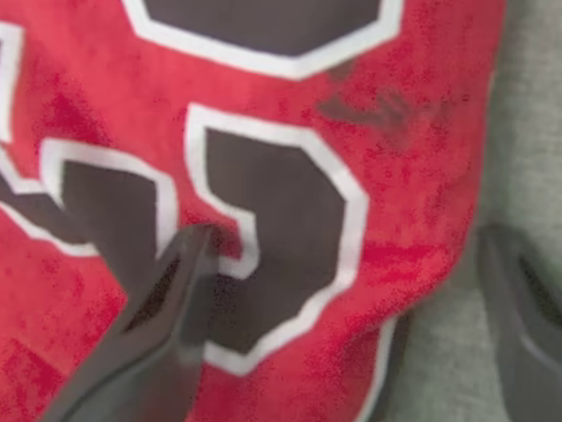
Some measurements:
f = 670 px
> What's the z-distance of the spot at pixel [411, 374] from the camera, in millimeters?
104 millimeters
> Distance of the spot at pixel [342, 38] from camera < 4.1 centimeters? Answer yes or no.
No
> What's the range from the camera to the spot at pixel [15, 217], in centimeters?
12.6 centimeters
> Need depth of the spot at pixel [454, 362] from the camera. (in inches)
3.9 inches
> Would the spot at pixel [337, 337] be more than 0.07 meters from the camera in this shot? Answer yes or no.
Yes
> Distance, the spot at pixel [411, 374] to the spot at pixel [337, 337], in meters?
0.017 meters
